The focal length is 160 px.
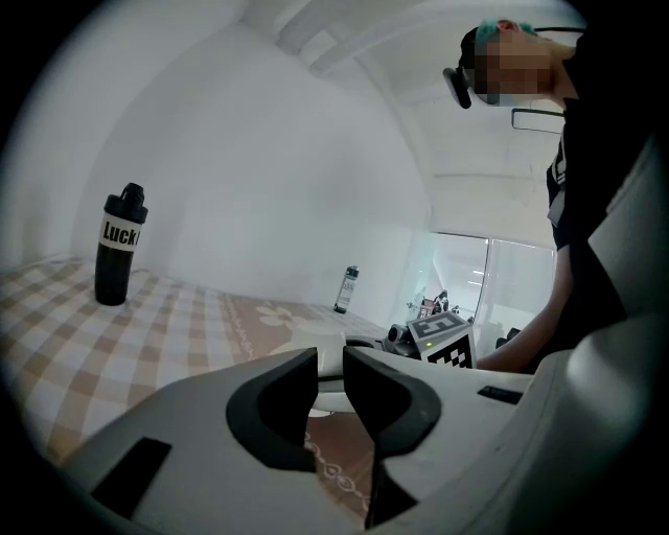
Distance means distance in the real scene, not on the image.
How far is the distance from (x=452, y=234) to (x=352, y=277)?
202.7 cm

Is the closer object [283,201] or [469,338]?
[469,338]

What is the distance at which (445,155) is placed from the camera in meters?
1.418

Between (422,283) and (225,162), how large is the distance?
2.247 metres

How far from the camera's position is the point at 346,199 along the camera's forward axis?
784mm

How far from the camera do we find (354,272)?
2.663 feet

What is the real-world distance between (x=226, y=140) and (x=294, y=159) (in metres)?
0.265

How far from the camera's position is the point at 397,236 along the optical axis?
1.247 meters

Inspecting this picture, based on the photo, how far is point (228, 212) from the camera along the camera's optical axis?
44.6 centimetres

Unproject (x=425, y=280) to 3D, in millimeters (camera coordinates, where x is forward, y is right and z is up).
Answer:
(2007, 1275, -201)

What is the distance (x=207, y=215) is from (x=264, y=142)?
33.4 centimetres

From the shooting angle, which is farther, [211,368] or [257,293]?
[257,293]

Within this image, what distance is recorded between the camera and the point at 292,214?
1.982ft

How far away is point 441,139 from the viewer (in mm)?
1266

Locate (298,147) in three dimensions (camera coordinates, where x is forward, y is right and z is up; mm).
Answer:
(552, -148, 490)

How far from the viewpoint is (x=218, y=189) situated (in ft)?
1.340

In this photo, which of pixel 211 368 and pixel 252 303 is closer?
pixel 211 368
